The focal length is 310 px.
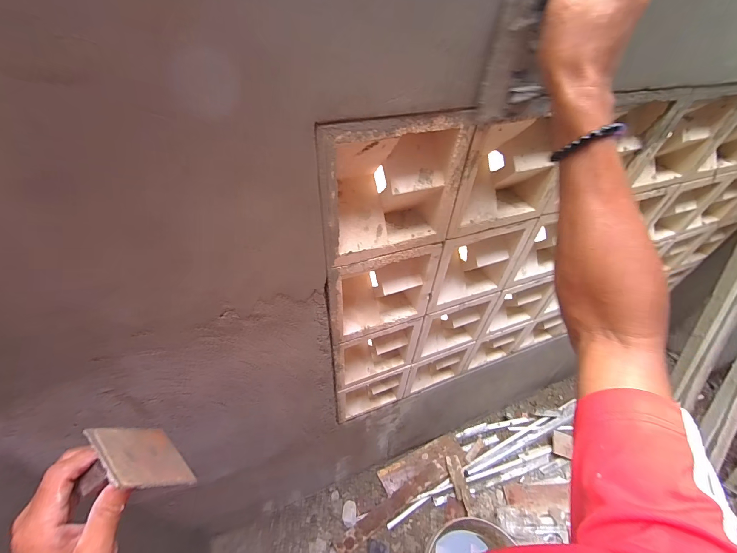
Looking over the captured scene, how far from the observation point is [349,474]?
1.21 metres

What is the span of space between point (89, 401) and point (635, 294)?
2.212 feet

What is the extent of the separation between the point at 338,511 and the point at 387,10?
1414 millimetres

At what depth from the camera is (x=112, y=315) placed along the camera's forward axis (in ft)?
1.25

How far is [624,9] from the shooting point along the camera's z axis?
247mm

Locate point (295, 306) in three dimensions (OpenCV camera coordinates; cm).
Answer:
(-11.2, 4.5, 47.8)

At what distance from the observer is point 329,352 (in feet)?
1.95

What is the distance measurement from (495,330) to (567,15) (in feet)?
2.33

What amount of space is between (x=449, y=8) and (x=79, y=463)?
0.51 metres

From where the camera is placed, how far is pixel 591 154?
10.77 inches

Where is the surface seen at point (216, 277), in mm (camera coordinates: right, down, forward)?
(-189, 1, 390)

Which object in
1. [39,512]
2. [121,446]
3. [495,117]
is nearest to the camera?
[39,512]

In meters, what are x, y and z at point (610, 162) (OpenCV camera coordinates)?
(0.209, -0.098, 0.269)

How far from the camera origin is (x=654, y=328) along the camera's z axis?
0.899 ft

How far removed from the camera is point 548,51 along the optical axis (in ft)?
0.89

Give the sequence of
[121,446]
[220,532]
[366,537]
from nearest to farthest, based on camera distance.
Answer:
[121,446], [220,532], [366,537]

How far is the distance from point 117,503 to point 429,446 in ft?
4.11

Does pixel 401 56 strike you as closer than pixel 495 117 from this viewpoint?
Yes

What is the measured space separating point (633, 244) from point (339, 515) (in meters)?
1.30

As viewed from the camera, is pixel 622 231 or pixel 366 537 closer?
pixel 622 231

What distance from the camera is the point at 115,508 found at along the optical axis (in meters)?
0.26

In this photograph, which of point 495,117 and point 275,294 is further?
point 275,294

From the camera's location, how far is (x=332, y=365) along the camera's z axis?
25.03 inches
